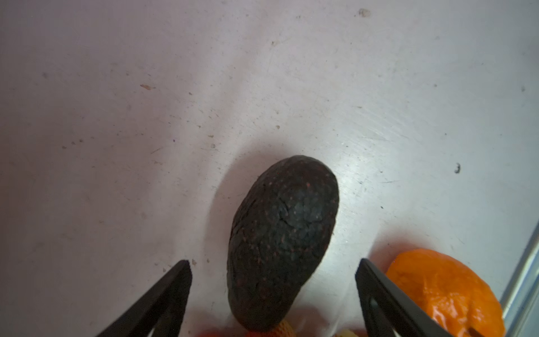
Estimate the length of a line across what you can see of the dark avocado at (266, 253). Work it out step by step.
True span ≈ 8.5 cm
Endpoints: (231, 310), (323, 164)
Apparent span = √((323 − 231)² + (310 − 164)²) = 173 px
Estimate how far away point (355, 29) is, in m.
0.126
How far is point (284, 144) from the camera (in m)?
0.128
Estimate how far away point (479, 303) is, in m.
0.100
